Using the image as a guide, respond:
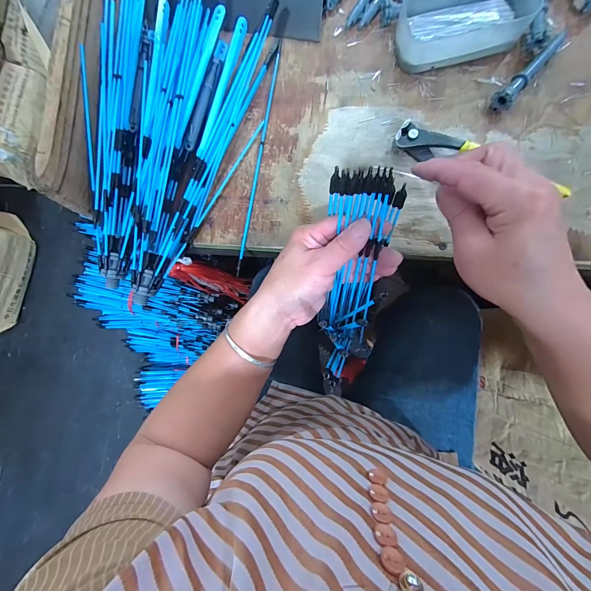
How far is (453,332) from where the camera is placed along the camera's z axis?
1.374 ft

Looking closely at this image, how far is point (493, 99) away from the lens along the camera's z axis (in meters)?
0.315

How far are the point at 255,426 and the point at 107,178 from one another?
350 mm

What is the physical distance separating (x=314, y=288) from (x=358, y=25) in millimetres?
307

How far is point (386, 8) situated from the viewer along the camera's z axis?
0.323m

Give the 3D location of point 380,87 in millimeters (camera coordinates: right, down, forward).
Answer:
(89, -224, 331)

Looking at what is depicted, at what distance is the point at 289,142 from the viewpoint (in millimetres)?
331

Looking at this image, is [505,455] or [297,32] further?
[505,455]

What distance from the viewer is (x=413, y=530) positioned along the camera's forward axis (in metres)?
0.174

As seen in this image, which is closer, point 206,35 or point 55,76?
point 55,76

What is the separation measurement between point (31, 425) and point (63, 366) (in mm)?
314

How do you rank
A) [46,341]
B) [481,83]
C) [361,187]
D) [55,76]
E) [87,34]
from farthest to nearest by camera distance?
[46,341] > [481,83] > [87,34] > [55,76] > [361,187]

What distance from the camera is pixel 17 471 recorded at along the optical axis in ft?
3.951

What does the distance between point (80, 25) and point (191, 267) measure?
28.4 centimetres

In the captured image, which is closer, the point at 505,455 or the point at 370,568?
the point at 370,568

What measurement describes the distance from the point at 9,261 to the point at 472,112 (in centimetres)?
149.0

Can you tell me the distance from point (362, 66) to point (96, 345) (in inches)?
52.10

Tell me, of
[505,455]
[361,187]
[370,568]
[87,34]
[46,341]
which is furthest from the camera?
[46,341]

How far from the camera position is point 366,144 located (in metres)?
0.326

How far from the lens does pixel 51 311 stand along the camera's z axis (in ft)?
4.008

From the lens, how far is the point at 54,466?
4.044 feet

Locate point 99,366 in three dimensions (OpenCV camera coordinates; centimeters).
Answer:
(-81.1, 29.2, 117.8)

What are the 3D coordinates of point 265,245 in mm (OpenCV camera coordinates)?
(-34, -53, 318)
